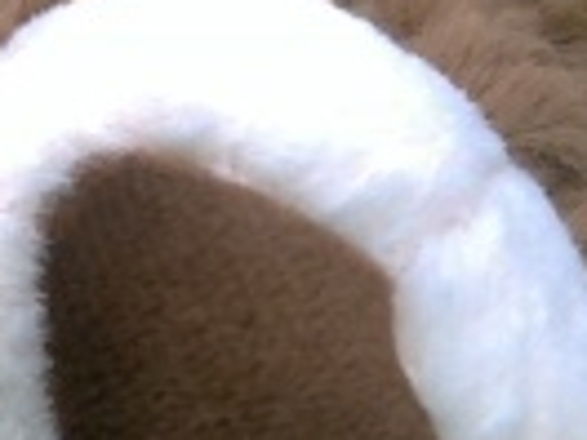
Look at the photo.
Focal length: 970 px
**What's the distance from my viewpoint to pixel (549, 135)?
(a) 27.0 centimetres (b) 9.7 centimetres (c) 44.9 centimetres (d) 16.2 centimetres**
(b) 9.7 centimetres

**Give me the range from the camera to pixel (144, 220).
(a) 2.5 centimetres (b) 7.6 centimetres (c) 1.5 centimetres (d) 4.4 centimetres**
(b) 7.6 centimetres

**Taking pixel (246, 273) as the reference, how far behind it is pixel (500, 55) in depth?
(a) 1.2 centimetres (b) 2.4 centimetres**
(b) 2.4 centimetres

**I need the actual distance from pixel (144, 220) to pixel (500, 55), not the on-screen one.
(a) 8.0 centimetres (b) 4.2 centimetres**
(b) 4.2 centimetres

**What's the depth of pixel (446, 406) in this frame?
(a) 7.3 centimetres (b) 3.6 centimetres**
(a) 7.3 centimetres

**How far does the camera sit from pixel (357, 37)?
(a) 3.7 centimetres (b) 8.0 centimetres**
(b) 8.0 centimetres

**Give the depth of pixel (28, 24) relative to the camera.
(a) 17.0 centimetres (b) 8.3 centimetres (c) 71.0 centimetres (d) 34.7 centimetres**
(b) 8.3 centimetres

**In the actual world, pixel (246, 273) is how far from pixel (357, 37)?
(a) 6.1 centimetres (b) 3.6 centimetres (c) 2.1 centimetres**
(c) 2.1 centimetres

